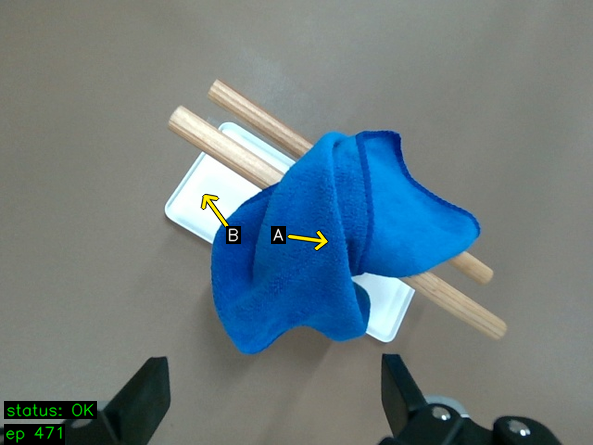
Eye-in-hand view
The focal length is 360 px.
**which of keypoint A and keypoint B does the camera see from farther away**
keypoint B

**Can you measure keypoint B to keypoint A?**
approximately 0.171 m

